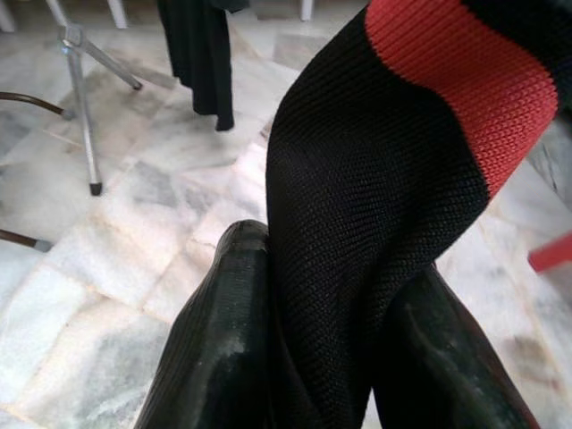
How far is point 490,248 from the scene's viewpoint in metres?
0.92

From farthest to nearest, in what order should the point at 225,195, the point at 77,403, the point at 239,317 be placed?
the point at 225,195, the point at 77,403, the point at 239,317

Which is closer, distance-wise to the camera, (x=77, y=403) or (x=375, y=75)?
(x=375, y=75)

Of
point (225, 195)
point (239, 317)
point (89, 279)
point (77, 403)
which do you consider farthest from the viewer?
point (225, 195)

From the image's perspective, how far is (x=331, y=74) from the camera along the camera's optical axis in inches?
2.40

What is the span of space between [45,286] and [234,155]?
1.799 feet

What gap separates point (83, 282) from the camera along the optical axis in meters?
0.78

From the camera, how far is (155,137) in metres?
1.03

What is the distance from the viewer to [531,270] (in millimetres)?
901

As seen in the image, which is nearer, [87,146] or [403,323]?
[403,323]

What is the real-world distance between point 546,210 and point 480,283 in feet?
1.09

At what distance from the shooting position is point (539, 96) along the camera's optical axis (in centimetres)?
5.3

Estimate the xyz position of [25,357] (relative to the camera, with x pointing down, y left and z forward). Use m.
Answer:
(0.279, 0.514, 0.685)

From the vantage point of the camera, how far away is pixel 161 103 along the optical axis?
1.12 meters

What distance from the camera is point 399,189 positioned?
0.197 ft

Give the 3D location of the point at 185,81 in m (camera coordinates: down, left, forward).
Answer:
(-0.334, 0.269, 0.905)

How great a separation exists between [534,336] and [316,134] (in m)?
0.99

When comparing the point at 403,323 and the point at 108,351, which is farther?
the point at 108,351

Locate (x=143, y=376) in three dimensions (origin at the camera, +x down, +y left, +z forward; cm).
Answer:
(31.8, 28.8, 69.2)

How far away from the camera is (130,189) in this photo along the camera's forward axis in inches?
36.11

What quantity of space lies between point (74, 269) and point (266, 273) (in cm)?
87.4

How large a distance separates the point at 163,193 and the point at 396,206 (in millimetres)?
927

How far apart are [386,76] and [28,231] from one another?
996 millimetres
